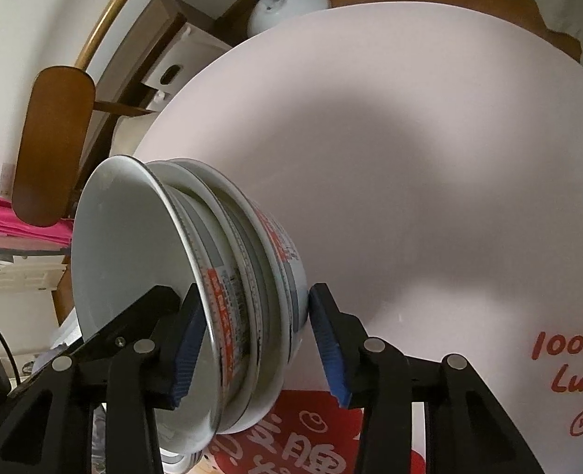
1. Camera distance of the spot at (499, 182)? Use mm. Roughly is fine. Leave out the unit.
105
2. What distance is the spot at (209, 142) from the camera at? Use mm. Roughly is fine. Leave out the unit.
190
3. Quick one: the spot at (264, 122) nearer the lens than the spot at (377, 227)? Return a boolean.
False
